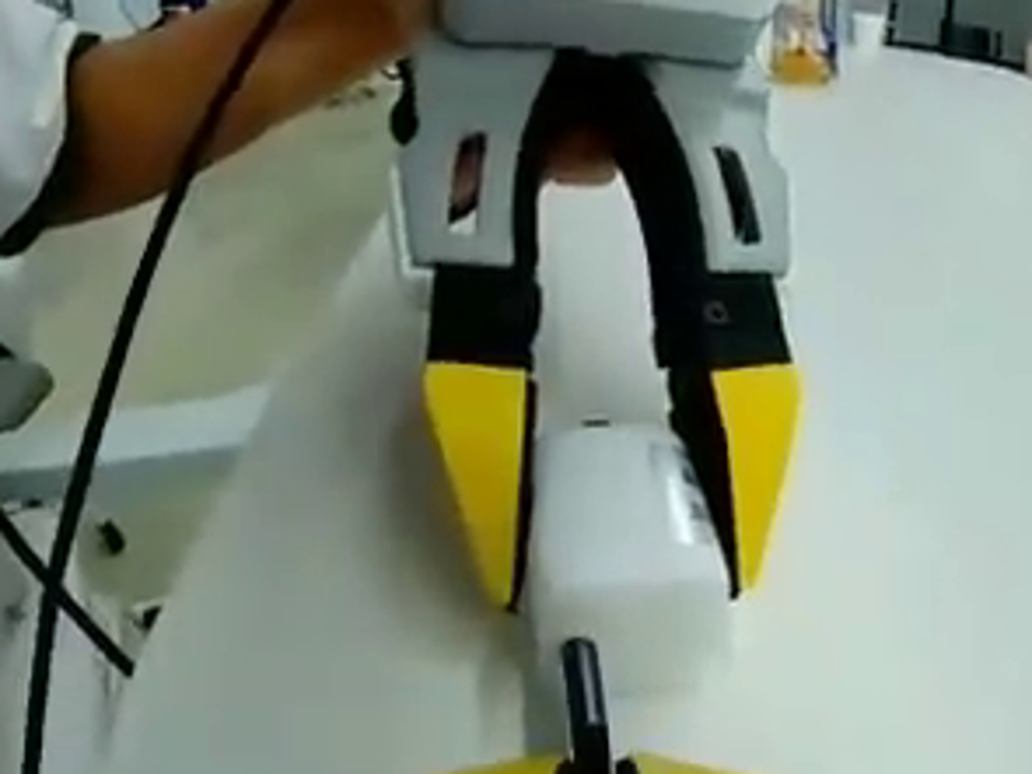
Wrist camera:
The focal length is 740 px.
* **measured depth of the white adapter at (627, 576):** 13.4 cm
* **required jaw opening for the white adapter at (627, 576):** 3.7 cm
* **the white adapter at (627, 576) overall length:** 5.8 cm
